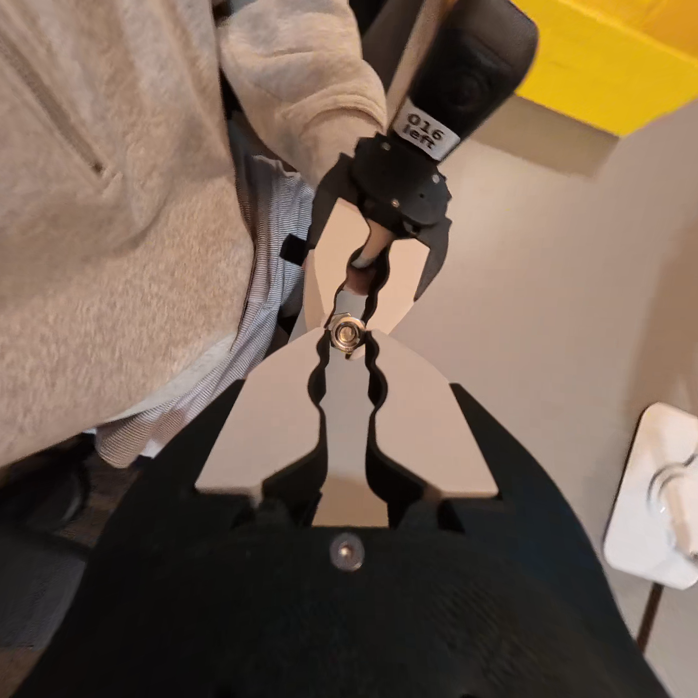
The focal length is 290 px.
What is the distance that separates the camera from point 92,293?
0.215 metres

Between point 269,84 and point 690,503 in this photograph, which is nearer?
point 269,84

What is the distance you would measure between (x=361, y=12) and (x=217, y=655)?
4.717ft

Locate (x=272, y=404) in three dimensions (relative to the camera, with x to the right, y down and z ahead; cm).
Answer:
(-2.2, 1.6, 8.6)

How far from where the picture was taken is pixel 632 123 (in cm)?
37.4

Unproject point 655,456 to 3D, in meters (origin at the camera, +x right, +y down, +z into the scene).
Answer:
(0.421, 0.147, 0.402)

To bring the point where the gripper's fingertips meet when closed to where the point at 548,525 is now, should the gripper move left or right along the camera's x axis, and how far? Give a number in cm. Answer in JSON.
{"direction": "right", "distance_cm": 4.0}

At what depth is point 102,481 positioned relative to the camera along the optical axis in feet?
3.091

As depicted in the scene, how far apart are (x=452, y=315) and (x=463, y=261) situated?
0.229ft

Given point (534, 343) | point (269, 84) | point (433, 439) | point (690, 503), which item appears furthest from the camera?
point (690, 503)

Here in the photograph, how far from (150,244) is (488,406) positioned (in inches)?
15.75

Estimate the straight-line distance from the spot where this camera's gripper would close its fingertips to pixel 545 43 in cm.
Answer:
40.8

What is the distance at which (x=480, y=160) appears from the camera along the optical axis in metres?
0.369

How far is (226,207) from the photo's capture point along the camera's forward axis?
30.1cm

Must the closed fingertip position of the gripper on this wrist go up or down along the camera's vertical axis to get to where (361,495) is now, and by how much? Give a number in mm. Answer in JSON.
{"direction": "down", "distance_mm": 178}

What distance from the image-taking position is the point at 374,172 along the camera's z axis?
0.191 meters

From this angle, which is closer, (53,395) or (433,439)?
(433,439)

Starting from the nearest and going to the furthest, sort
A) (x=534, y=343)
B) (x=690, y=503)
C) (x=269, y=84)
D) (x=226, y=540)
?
(x=226, y=540), (x=269, y=84), (x=534, y=343), (x=690, y=503)

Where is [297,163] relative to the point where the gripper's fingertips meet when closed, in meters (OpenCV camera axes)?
(-0.049, -0.169, 0.133)

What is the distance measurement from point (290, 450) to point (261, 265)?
331 millimetres

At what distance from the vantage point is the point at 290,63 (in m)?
0.237

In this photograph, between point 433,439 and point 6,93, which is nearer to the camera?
point 433,439

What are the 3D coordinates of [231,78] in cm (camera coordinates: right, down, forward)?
(-10.2, -23.5, 25.5)

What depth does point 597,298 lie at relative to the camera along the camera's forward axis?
0.395m

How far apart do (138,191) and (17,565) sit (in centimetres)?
32.9

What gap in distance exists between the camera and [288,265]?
0.409 metres

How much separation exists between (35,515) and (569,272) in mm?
1408
